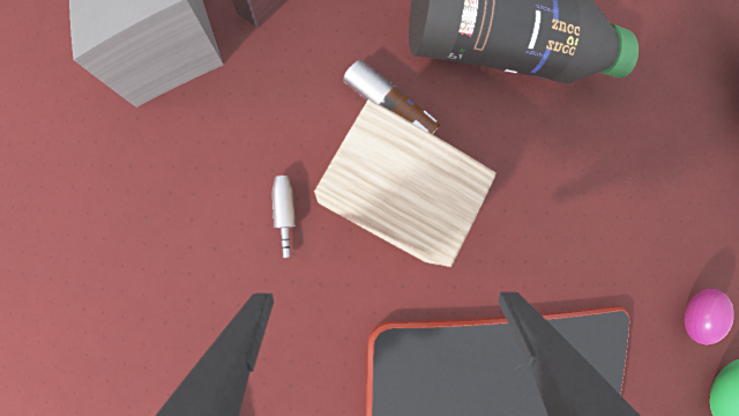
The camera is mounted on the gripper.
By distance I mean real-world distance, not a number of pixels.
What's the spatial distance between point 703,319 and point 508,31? 209 mm
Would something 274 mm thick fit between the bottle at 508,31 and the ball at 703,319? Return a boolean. False
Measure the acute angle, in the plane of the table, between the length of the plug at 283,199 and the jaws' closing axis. 85 degrees
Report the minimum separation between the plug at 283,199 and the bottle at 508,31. 82 mm
